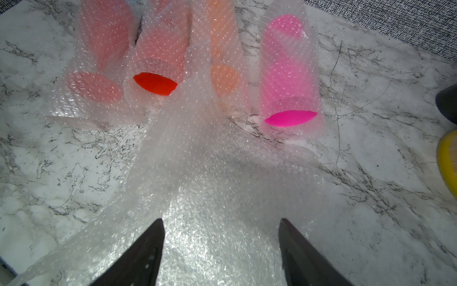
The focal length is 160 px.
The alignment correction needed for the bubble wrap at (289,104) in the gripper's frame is four inches right and one inch up.
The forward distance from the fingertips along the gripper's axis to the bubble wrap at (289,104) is six inches.
